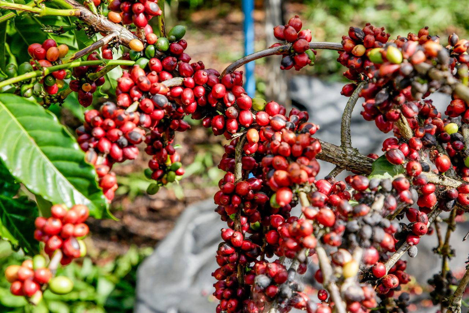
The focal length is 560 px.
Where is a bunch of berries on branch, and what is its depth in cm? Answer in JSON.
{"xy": [57, 250], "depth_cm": 42.3}
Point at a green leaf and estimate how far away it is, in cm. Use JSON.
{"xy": [384, 168], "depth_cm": 48.8}
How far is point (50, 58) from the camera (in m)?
0.49
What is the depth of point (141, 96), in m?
0.47
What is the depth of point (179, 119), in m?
0.58
